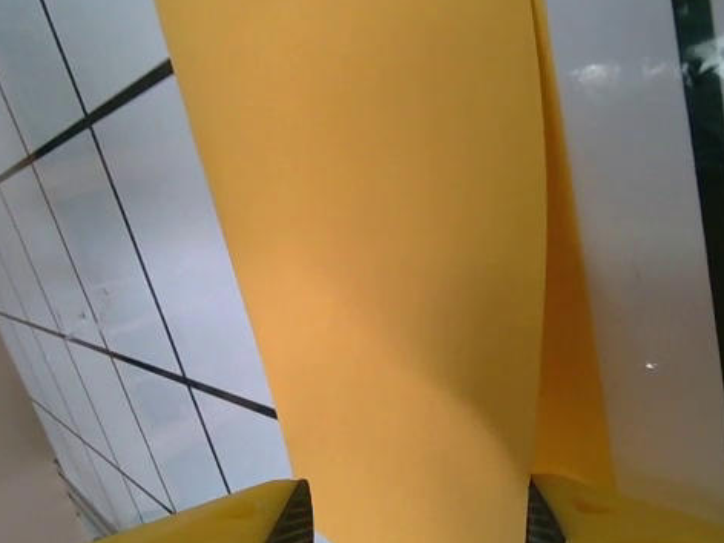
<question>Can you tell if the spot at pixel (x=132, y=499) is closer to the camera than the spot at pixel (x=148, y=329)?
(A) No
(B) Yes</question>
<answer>A</answer>
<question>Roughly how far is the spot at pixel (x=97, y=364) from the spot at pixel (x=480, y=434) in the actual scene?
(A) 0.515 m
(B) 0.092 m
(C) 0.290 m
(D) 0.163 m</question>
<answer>C</answer>
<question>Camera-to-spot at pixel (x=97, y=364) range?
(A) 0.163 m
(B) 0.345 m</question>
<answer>B</answer>
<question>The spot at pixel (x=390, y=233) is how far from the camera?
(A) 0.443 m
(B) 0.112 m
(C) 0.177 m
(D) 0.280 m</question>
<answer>B</answer>
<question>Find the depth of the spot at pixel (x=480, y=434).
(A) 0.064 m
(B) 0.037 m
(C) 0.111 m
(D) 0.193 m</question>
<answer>C</answer>
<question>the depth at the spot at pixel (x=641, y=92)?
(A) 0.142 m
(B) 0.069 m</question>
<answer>B</answer>
